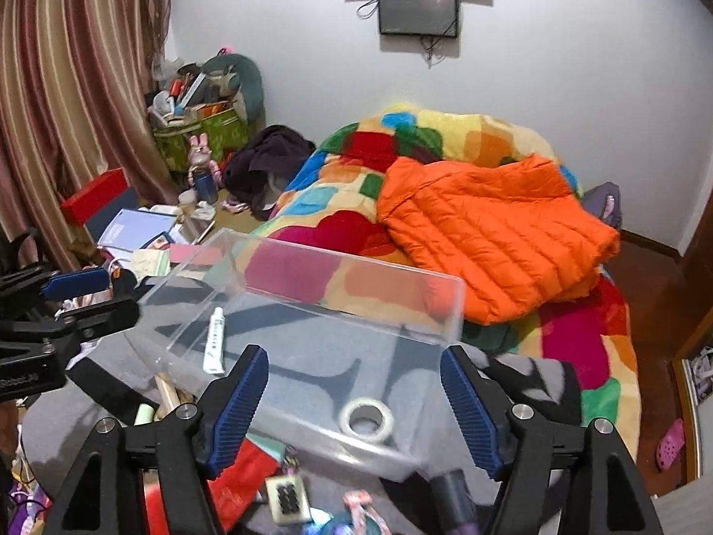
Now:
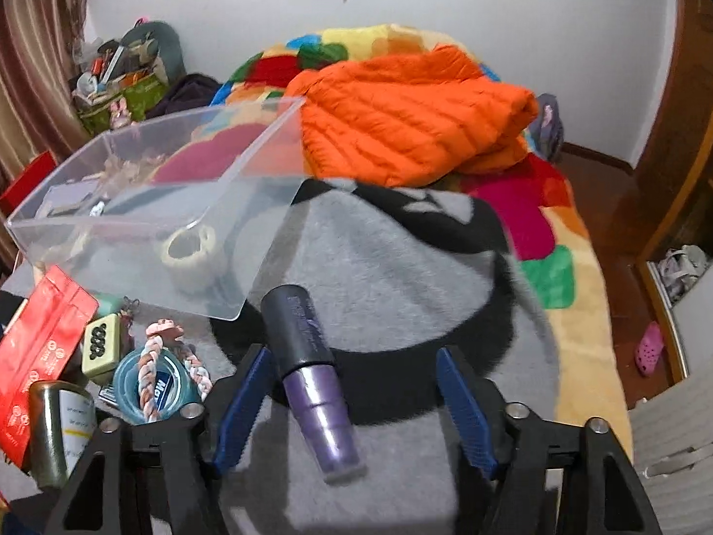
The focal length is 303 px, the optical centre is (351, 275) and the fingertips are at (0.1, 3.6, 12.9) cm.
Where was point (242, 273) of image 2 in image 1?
[401, 436]
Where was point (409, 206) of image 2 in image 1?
[527, 392]
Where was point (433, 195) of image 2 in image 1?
[538, 368]
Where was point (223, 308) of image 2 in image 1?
[392, 472]
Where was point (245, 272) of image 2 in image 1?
[404, 435]
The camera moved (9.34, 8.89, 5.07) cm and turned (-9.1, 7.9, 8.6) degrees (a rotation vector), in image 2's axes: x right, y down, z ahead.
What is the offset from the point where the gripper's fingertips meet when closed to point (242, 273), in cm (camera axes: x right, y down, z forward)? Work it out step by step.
Match in image 1: (401, 436)
Lens distortion: too large to triangulate
Estimated depth ~ 15.8 cm
Right of the camera ~ -5.9 cm
Down from the camera ~ -0.1 cm
Offset = (right, down, depth) - fingertips = (-5.9, -0.1, 15.8) - (0.1, 3.6, 12.9) = (-6.0, -3.7, 2.9) cm
Between the fingers? no
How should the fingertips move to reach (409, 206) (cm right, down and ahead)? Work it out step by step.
Match in image 1: (527, 392)
Lens distortion: too large to triangulate
Estimated depth ~ 19.5 cm
Right of the camera ~ 3.9 cm
Down from the camera ~ -4.6 cm
Offset = (right, down, depth) - fingertips = (3.9, -4.6, 19.5) - (0.1, 3.6, 12.9) = (3.8, -8.2, 6.6) cm
Between the fingers? no
